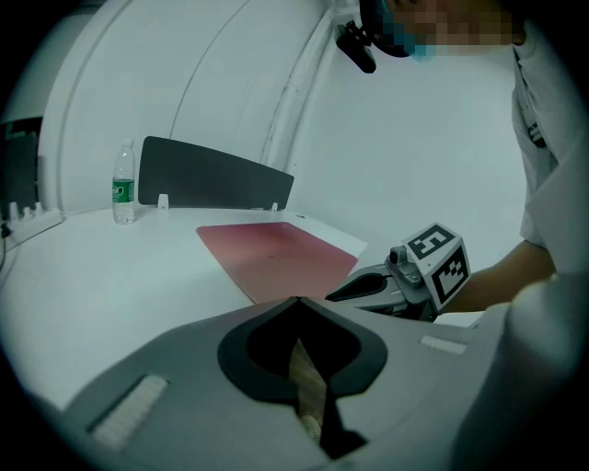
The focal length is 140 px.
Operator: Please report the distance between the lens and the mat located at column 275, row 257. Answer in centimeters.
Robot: 36.5
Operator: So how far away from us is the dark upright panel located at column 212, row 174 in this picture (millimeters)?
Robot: 501
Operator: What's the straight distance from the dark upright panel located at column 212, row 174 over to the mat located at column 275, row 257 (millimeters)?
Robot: 448
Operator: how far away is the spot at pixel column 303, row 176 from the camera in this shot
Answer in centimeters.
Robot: 109.4
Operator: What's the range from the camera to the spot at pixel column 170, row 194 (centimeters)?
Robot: 40.7
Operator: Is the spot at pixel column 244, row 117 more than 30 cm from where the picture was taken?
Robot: yes
